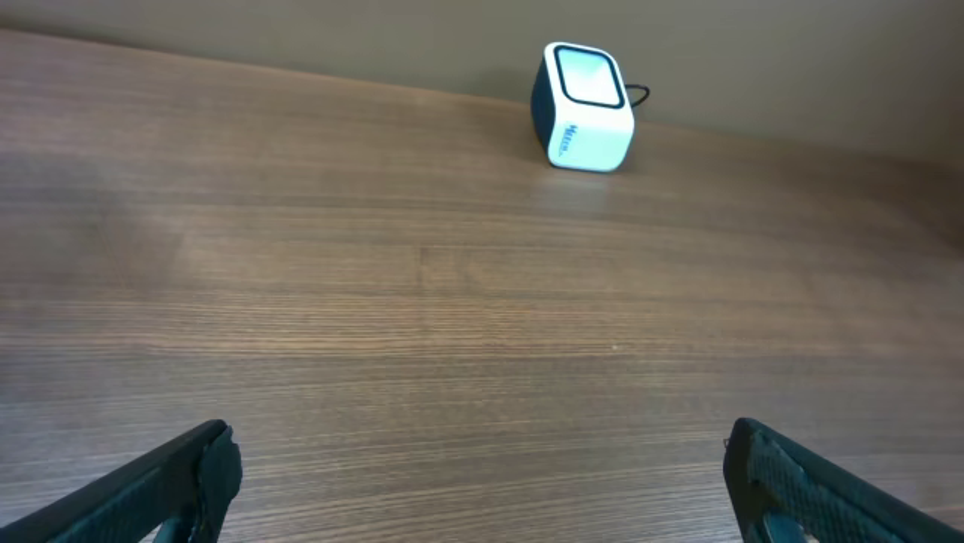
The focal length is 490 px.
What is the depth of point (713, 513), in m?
0.273
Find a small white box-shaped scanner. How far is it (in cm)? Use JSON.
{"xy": [583, 119], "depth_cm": 48.0}
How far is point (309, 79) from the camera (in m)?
0.525
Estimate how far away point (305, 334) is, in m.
0.295
